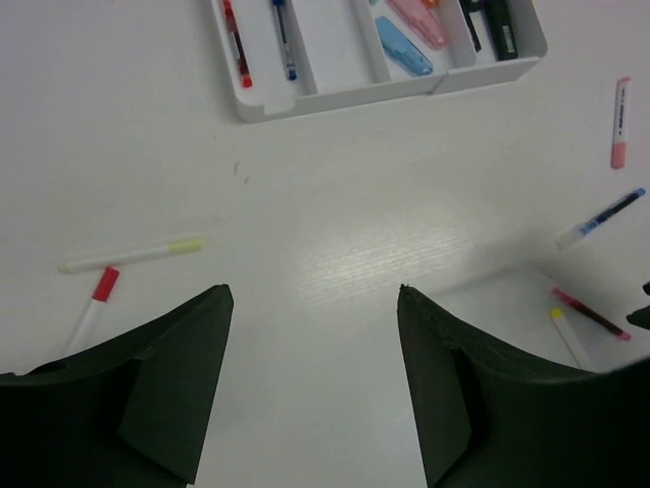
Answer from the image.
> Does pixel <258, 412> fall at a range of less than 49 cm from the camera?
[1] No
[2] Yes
[2] Yes
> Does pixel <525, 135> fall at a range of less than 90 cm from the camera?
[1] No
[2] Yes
[2] Yes
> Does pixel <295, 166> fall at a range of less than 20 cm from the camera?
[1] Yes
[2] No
[2] No
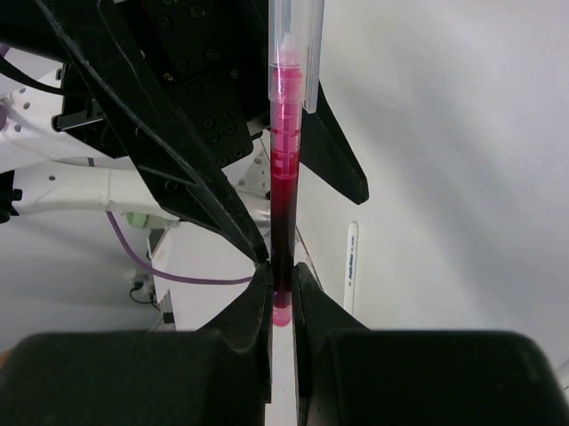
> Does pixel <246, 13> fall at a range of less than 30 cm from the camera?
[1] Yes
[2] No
[1] Yes
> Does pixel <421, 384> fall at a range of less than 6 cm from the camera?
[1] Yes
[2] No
[1] Yes
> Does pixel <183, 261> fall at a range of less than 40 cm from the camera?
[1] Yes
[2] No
[2] No
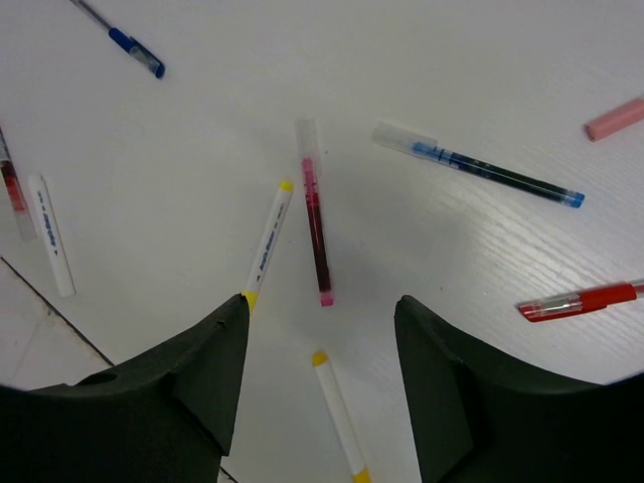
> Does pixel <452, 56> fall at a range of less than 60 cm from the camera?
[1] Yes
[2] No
[1] Yes
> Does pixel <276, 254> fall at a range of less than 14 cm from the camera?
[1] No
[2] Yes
[1] No
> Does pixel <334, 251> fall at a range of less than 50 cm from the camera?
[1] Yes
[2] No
[1] Yes
